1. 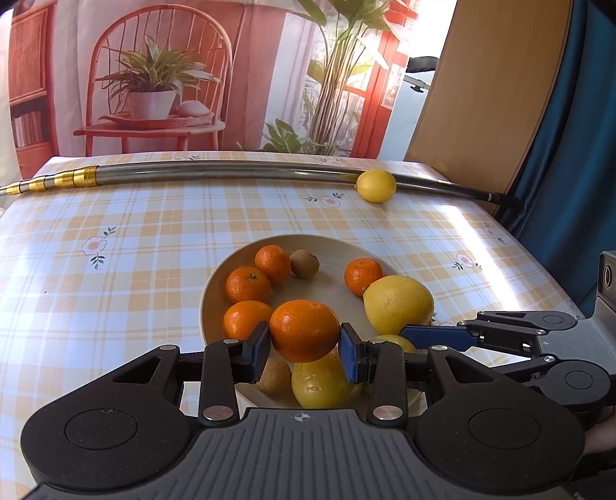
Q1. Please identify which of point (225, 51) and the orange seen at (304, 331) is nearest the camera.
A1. I'd say the orange seen at (304, 331).

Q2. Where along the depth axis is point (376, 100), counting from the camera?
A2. It's roughly 760 millimeters from the lens.

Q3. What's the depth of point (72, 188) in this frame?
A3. It's about 322 millimeters away.

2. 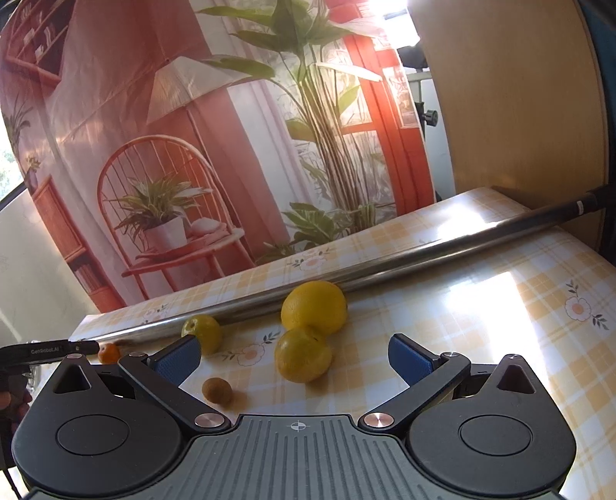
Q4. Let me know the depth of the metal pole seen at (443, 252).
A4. 278 millimeters, roughly.

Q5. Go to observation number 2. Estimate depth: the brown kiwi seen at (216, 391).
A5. Somewhere near 235 millimeters.

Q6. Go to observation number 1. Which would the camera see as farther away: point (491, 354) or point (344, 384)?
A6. The more distant is point (491, 354).

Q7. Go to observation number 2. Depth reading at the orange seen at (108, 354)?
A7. The depth is 344 millimeters.

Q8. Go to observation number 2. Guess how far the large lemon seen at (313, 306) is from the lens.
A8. Depth: 246 millimeters.

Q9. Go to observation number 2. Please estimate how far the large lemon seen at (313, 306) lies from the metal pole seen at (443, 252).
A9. Estimated: 154 millimeters.

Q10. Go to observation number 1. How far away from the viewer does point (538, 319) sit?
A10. The depth is 164 millimeters.

